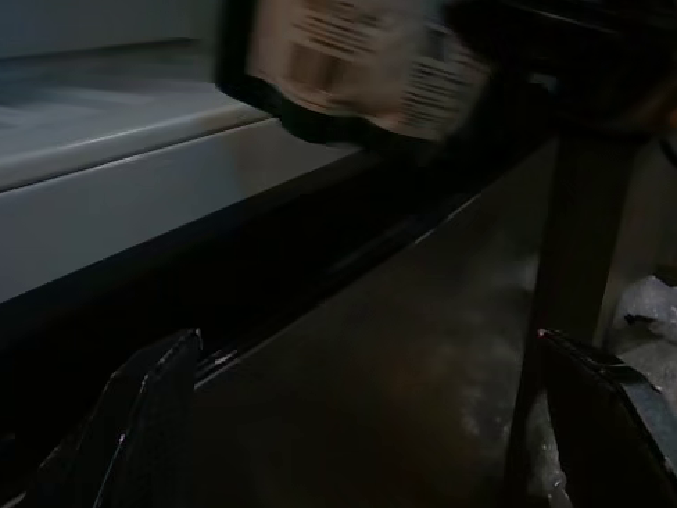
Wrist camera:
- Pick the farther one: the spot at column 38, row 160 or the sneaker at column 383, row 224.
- I can't spot any sneaker.
